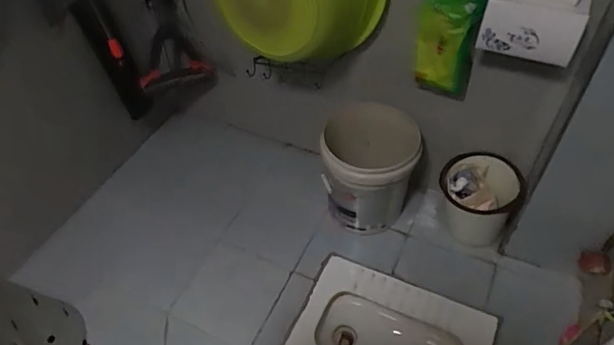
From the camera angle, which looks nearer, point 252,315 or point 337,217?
point 252,315

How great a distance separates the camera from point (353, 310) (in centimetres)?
149.7

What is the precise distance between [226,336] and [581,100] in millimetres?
1170

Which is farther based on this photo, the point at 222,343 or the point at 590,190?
the point at 222,343

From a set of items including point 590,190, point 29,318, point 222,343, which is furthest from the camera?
point 222,343

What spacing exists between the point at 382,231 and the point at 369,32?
67.7cm

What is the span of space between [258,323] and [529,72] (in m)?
1.07

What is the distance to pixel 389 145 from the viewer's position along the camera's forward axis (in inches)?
62.91

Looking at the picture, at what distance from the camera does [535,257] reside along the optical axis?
149.1cm

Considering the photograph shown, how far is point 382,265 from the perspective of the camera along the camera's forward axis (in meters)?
1.53

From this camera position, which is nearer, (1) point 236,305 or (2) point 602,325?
(2) point 602,325

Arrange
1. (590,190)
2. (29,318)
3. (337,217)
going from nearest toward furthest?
1. (29,318)
2. (590,190)
3. (337,217)

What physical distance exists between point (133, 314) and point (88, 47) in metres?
0.87

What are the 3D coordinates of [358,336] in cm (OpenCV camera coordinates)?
(16.4, 52.8, 145.7)

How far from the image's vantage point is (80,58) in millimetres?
1462

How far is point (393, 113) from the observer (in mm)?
1516

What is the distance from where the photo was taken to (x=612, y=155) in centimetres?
115.3

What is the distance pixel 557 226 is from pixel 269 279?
3.069ft

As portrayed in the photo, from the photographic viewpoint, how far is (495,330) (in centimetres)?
137.9

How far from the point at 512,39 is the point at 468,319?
842 millimetres

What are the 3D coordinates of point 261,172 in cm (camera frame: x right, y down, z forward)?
(-18.5, -0.2, 185.9)

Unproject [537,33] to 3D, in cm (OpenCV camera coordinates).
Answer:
(54.1, -32.7, 106.7)

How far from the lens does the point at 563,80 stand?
3.894 ft
